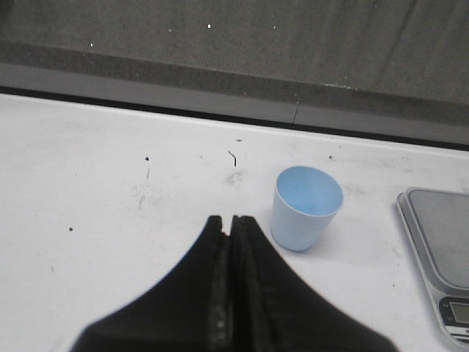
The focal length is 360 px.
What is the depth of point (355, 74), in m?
0.578
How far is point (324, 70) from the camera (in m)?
0.576
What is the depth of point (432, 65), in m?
0.641
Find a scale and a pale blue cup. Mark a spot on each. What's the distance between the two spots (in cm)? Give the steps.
Scale: at (435, 215), depth ≈ 45.1 cm
Pale blue cup: at (308, 197), depth ≈ 45.1 cm
Offset in the image plane ≈ 15.8 cm
Depth offset = 45.1 - 45.1 = 0.0 cm
Total distance = sqrt(offset in the image plane^2 + depth offset^2) = sqrt(15.8^2 + 0.0^2) = 15.8 cm
